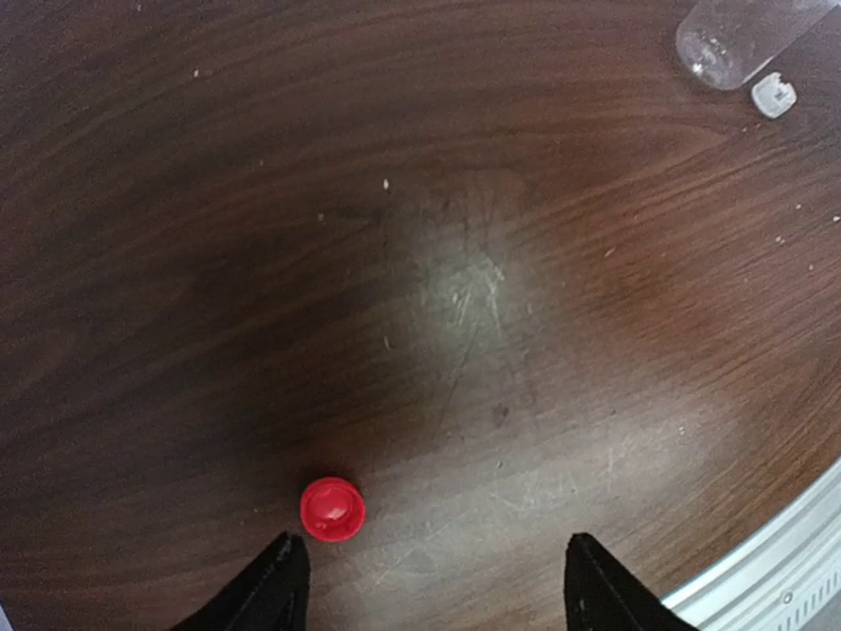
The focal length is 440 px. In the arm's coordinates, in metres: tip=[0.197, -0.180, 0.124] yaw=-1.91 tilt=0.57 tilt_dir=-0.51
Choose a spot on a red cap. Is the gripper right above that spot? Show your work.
Red cap: at (331, 502)
Where the gripper would land: (410, 468)
Gap right in the picture ≈ -0.037 m
Gap up in the picture ≈ -0.015 m
Picture right, in the arm's axes = (cos(yaw), sin(yaw)) = (cos(-1.91), sin(-1.91)) = (-0.333, -0.943)
Picture up, in the arm's axes = (-sin(yaw), cos(yaw)) = (0.943, -0.333)
Move = gap right × picture right + gap up × picture up = -0.037 × (-0.333, -0.943) + (-0.015) × (0.943, -0.333) = (-0.002, 0.040) m
Goal = tip + move = (0.197, -0.180) + (-0.002, 0.040) = (0.195, -0.140) m
Distance to move = √((-0.002)² + 0.040²) = 0.040 m
Lined up (within 0.02 m)? 0.040 ≥ 0.02, so no
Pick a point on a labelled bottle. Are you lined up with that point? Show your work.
Labelled bottle: at (728, 38)
Where the gripper would land: (410, 468)
Gap right in the picture ≈ 0.211 m
Gap up in the picture ≈ 0.267 m
Picture right, in the arm's axes = (cos(yaw), sin(yaw)) = (cos(-1.91), sin(-1.91)) = (-0.333, -0.943)
Picture up, in the arm's axes = (-sin(yaw), cos(yaw)) = (0.943, -0.333)
Move = gap right × picture right + gap up × picture up = 0.211 × (-0.333, -0.943) + 0.267 × (0.943, -0.333) = (0.182, -0.288) m
Goal = tip + move = (0.197, -0.180) + (0.182, -0.288) = (0.379, -0.468) m
Distance to move = √(0.182² + (-0.288)²) = 0.341 m
Lined up (within 0.02 m)? 0.341 ≥ 0.02, so no
